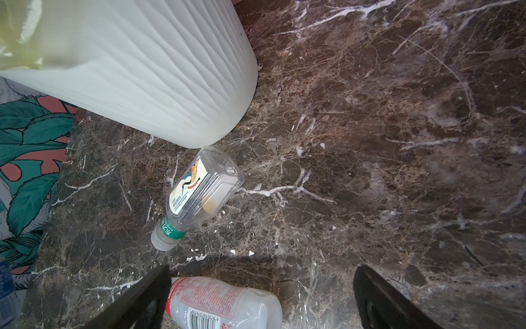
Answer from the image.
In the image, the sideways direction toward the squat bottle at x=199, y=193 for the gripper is left.
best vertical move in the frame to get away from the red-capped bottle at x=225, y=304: up
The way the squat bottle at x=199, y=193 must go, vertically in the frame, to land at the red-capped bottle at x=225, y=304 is down.
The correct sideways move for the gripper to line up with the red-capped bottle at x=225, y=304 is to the left.
